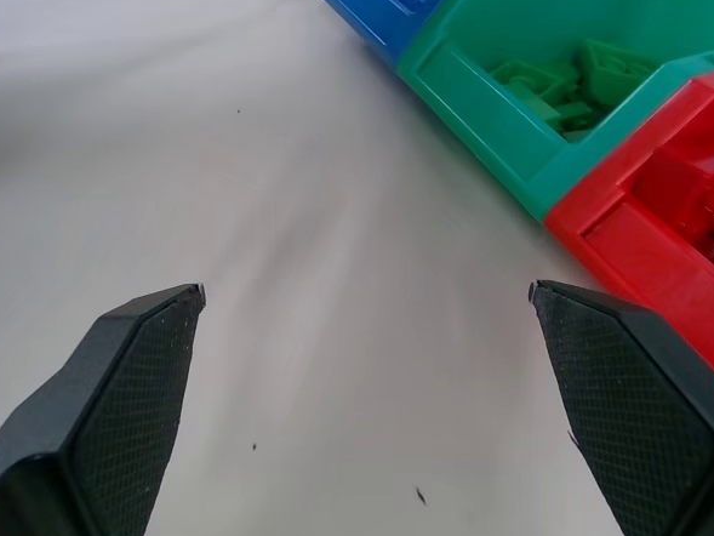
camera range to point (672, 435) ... 6 centimeters
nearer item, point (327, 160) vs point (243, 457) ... point (243, 457)
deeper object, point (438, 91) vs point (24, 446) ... point (438, 91)
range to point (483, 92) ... 22 centimeters
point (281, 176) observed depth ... 23 centimeters
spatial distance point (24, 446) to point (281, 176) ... 19 centimeters
